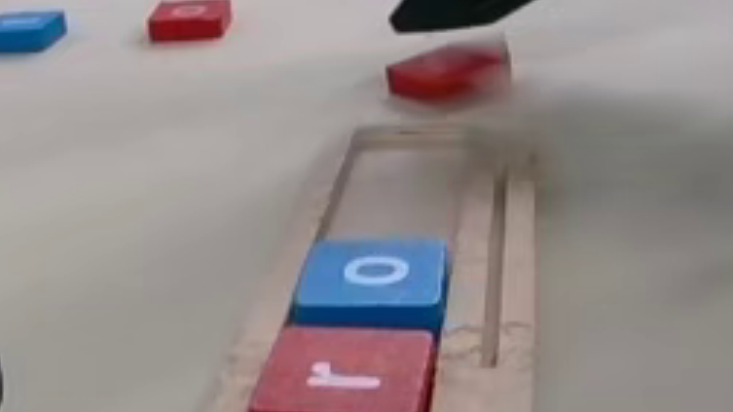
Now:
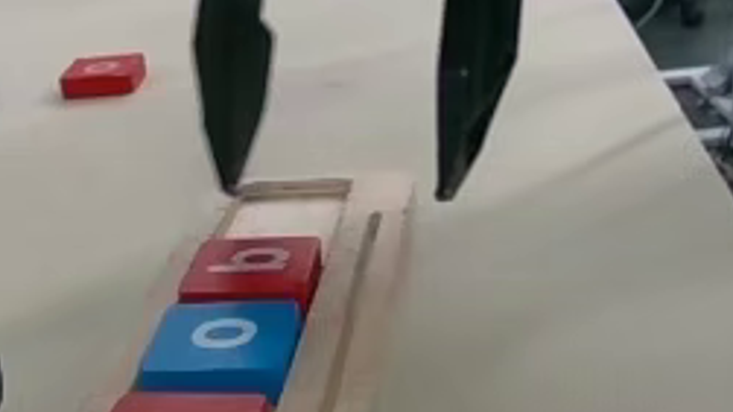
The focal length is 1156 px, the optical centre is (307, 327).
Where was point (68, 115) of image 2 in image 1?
[157, 57]
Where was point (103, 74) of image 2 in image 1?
[191, 18]
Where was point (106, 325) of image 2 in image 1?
[239, 263]
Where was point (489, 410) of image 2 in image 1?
[647, 355]
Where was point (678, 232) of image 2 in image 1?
out of view
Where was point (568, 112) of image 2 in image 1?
[674, 67]
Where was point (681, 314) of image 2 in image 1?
out of view
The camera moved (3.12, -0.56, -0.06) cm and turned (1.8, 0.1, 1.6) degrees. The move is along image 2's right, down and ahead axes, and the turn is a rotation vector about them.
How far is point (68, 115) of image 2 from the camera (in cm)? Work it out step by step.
Same point in image 1: (157, 57)
Lens distortion: small
With the camera's turn undone = (157, 57) rotated by (-1.8, -0.1, -1.6) degrees = (149, 99)
Shift in x = 149 - 68 = 81 px
Pixels from centre = 149 - 307 = -158 px
Depth = (focal length · move right - pixels from centre · move ahead) / shift = (1156 · 3.12 - (-158) · (-0.06)) / 81 = (3606.72 - 9.48) / 81 = 3597.24 / 81 = 44.4 cm
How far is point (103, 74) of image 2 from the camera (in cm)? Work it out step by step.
Same point in image 1: (191, 18)
Lens distortion: small
With the camera's turn undone = (191, 18) rotated by (-1.8, -0.1, -1.6) degrees = (182, 60)
Shift in x = 182 - 103 = 79 px
Pixels from centre = 182 - 307 = -125 px
Depth = (focal length · move right - pixels from centre · move ahead) / shift = (1156 · 3.12 - (-125) · (-0.06)) / 79 = (3606.72 - 7.5) / 79 = 3599.22 / 79 = 45.6 cm
